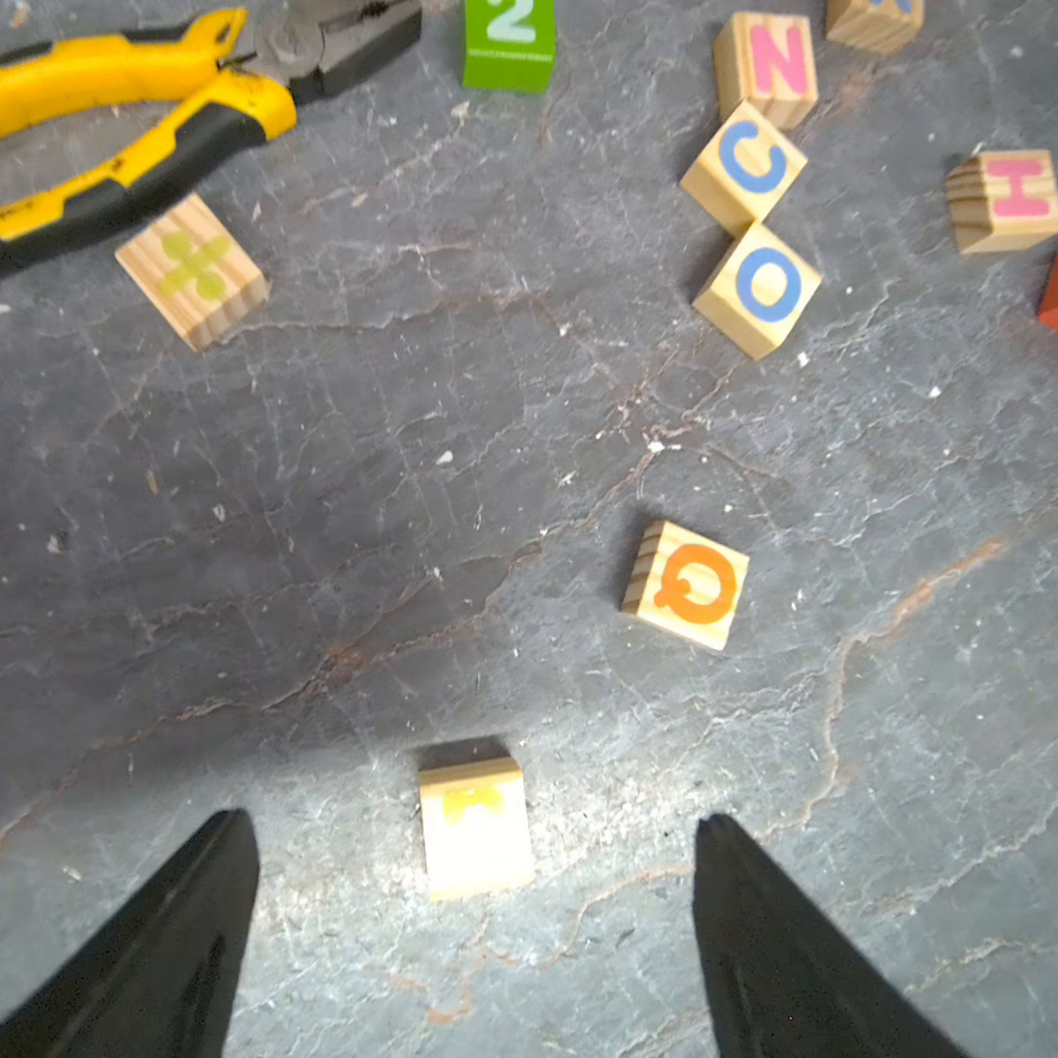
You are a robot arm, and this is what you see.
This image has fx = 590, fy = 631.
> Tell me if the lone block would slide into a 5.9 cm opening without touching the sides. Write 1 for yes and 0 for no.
1
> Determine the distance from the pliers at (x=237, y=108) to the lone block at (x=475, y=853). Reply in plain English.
Just about 21.4 cm.
